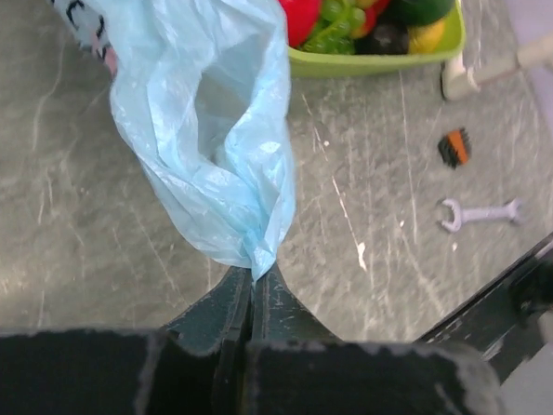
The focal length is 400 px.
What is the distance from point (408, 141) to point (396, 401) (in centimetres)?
55.0

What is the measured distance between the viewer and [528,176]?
0.71 metres

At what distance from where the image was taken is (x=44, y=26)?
32.2 cm

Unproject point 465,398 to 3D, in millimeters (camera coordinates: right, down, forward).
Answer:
(15, 15, 31)

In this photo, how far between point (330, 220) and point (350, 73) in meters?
0.17

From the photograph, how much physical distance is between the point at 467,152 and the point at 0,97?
582mm

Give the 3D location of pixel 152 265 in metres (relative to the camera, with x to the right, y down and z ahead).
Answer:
(-0.102, 0.048, 0.329)

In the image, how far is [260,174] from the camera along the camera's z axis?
128mm

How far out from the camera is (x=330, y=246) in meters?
0.43

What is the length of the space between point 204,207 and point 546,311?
0.68 m

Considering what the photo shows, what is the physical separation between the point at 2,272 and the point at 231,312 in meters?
0.26

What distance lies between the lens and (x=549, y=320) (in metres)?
0.64

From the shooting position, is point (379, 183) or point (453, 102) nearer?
point (379, 183)

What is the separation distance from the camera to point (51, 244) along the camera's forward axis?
11.55 inches

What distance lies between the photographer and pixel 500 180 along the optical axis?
2.143ft

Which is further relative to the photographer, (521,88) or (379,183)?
(521,88)

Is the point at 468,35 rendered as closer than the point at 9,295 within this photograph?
No

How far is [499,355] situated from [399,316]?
0.20 m

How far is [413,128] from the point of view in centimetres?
55.5

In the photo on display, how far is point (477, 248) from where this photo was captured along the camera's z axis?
0.58m

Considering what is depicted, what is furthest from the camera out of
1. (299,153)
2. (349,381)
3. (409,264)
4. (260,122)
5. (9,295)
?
(409,264)

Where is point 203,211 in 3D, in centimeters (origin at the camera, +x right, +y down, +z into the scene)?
(-2.4, 0.1, 13.0)

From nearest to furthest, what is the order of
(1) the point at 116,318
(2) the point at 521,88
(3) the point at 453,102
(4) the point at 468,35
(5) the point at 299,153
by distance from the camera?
(1) the point at 116,318
(5) the point at 299,153
(3) the point at 453,102
(4) the point at 468,35
(2) the point at 521,88
